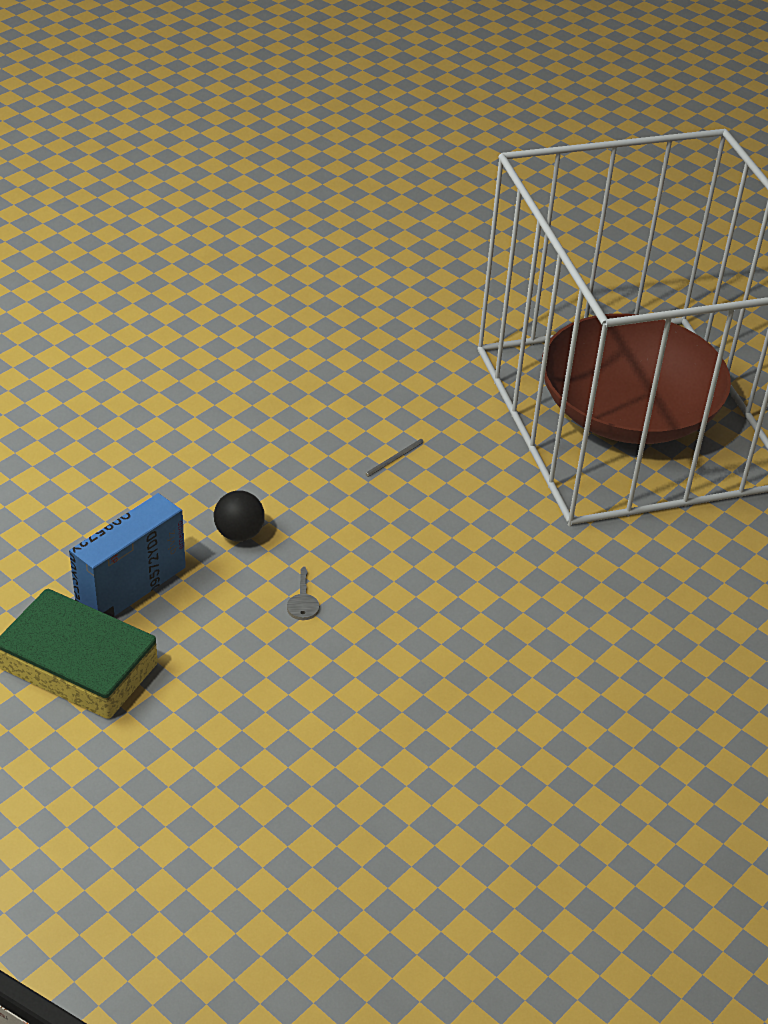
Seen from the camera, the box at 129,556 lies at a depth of 1.25 m.
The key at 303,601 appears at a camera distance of 1.29 m.
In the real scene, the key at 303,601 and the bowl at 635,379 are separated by 0.43 m, point to point.
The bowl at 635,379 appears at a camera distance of 1.52 m.
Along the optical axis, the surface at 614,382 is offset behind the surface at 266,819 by 0.38 m.
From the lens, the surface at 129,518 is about 1.26 m away.
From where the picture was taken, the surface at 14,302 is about 1.57 m away.
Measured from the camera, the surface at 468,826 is 1.14 m away.
